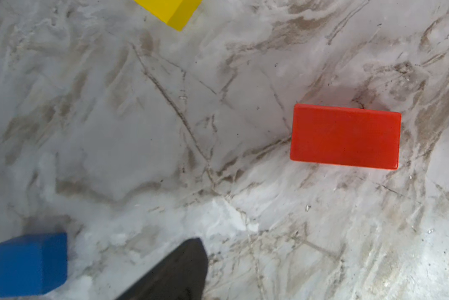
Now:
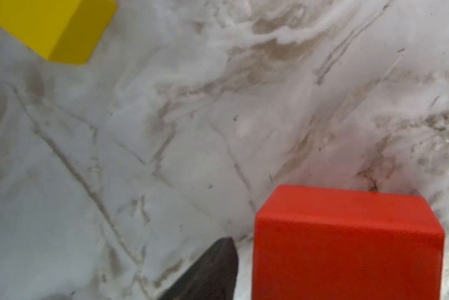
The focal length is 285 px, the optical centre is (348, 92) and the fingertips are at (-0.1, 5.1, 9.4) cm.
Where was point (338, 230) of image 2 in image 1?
[341, 116]
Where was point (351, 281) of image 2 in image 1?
[348, 143]
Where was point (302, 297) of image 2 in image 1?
[320, 152]
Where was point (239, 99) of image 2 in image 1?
[278, 53]
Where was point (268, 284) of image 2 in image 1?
[301, 145]
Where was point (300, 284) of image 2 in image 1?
[319, 146]
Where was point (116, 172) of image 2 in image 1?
[196, 99]
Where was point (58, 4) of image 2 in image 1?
out of view
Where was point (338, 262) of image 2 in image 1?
[341, 133]
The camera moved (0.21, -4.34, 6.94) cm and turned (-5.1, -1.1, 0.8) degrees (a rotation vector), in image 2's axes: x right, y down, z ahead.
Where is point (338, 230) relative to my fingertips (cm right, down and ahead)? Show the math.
In image 1: (341, 116)
Lens distortion: small
Corrected for the turn = (341, 116) rotated by (5.1, 1.1, -0.8) degrees = (347, 91)
Shift in y = 91 - 230 = -139 px
Pixels from centre = 91 - 92 = -1 px
Depth = (focal length * move down - pixels from centre * move ahead) / shift = (285 * (-4.34) - (-1) * 6.94) / (-139) = (-1236.9 - (-6.94)) / (-139) = -1229.96 / (-139) = 8.8 cm
Right of the camera: about -0.3 cm
Down from the camera: about 4.0 cm
From the fingertips = (right, down, depth) - fingertips = (-0.3, 4.0, 8.8) - (-0.1, 5.1, 9.4) = (-0.2, -1.1, -0.6) cm
Is that point where the fingertips would close? maybe
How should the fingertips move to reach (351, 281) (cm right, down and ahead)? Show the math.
In image 1: (348, 143)
Lens distortion: small
Corrected for the turn = (348, 143) rotated by (5.1, 1.1, -0.8) degrees = (354, 117)
Shift in y = 117 - 281 = -164 px
Pixels from centre = 117 - 92 = 25 px
Depth = (focal length * move down - pixels from centre * move ahead) / shift = (285 * (-4.34) - 25 * 6.94) / (-164) = (-1236.9 - 173.5) / (-164) = -1410.4 / (-164) = 8.6 cm
Right of the camera: about 0.1 cm
Down from the camera: about 5.3 cm
From the fingertips = (right, down, depth) - fingertips = (0.1, 5.3, 8.6) - (-0.1, 5.1, 9.4) = (0.2, 0.2, -0.8) cm
Is that point where the fingertips would close? yes
